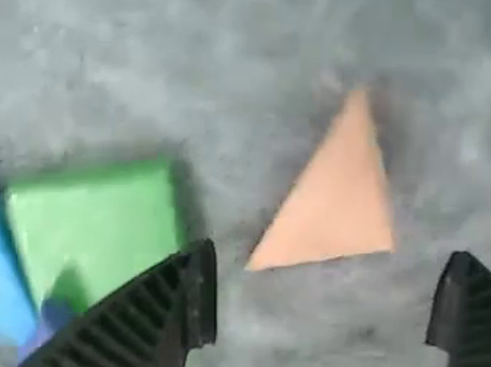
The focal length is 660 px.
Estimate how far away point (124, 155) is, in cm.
15.0
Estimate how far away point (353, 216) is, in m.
0.149
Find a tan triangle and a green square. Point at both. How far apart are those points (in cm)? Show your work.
Tan triangle: at (332, 214), depth: about 14.9 cm
Green square: at (93, 226), depth: about 15.1 cm
Gap across the image: about 5.5 cm
Depth gap = 15.1 - 14.9 = 0.2 cm
Total distance = sqrt(gap across the image^2 + depth gap^2) = sqrt(5.5^2 + 0.2^2) = 5.5 cm
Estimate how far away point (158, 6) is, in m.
0.139
